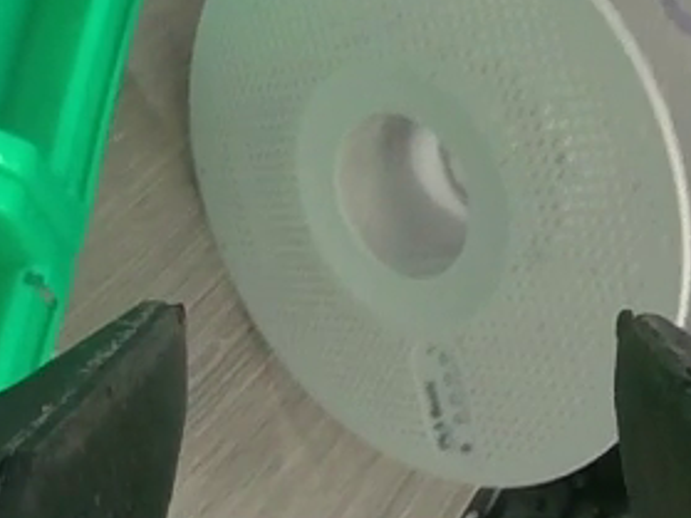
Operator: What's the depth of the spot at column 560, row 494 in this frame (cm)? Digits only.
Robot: 50.0
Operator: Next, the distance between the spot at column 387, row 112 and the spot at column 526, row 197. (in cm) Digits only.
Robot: 5.6
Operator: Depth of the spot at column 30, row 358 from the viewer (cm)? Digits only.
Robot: 32.0
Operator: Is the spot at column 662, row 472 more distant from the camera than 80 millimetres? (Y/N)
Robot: Y.
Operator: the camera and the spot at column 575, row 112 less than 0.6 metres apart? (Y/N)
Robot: Y.
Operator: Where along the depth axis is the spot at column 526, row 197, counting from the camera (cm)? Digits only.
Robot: 30.0
